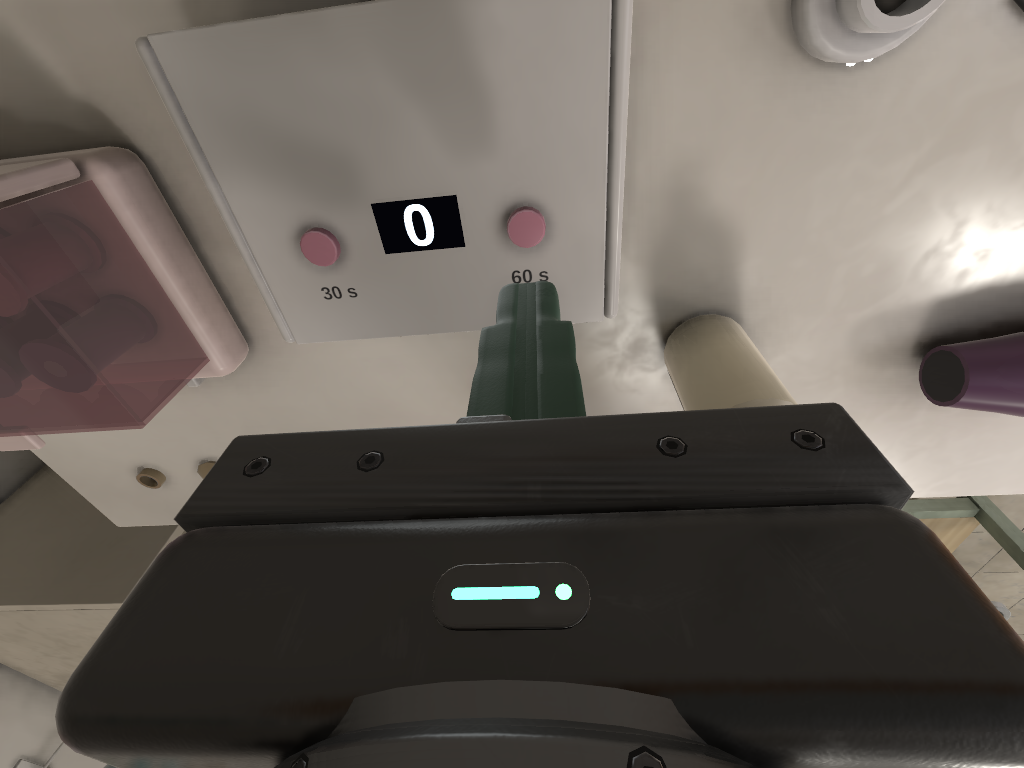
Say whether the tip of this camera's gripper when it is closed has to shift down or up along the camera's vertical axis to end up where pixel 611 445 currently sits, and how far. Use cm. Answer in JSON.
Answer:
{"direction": "down", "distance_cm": 3.9}

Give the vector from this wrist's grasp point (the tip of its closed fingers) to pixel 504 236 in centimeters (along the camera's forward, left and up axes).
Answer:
(4.7, 1.0, 4.2)

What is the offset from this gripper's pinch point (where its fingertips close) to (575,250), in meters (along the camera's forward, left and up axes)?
(0.050, -0.024, 0.036)

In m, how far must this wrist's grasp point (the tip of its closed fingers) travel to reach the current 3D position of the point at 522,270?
0.06

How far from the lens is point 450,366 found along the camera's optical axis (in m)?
0.36

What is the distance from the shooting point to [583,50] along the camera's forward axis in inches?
6.43

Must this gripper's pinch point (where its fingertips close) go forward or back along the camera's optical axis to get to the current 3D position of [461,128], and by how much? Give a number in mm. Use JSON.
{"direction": "forward", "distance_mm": 19}

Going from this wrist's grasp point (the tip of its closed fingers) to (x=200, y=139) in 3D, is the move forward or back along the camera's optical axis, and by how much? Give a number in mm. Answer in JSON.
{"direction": "forward", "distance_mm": 25}

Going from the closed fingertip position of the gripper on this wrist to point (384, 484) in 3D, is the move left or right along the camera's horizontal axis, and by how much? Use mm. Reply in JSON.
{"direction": "left", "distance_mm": 27}

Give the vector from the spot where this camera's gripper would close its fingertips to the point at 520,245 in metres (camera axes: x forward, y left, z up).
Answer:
(0.044, 0.002, 0.036)

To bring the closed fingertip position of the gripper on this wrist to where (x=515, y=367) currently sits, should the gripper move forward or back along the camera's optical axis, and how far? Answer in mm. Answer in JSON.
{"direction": "back", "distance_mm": 46}

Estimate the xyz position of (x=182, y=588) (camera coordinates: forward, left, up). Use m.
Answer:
(0.059, 0.044, -0.028)

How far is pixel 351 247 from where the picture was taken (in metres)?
0.21

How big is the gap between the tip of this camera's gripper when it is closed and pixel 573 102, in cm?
8.6

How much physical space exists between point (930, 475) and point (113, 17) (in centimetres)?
70.5

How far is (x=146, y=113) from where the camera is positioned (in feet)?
0.84

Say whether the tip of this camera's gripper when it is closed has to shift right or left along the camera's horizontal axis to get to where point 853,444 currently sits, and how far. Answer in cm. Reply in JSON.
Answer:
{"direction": "right", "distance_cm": 4.6}

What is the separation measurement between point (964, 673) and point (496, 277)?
0.20 m

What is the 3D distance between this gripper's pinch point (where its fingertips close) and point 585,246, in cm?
6.8

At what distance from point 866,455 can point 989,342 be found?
367 mm
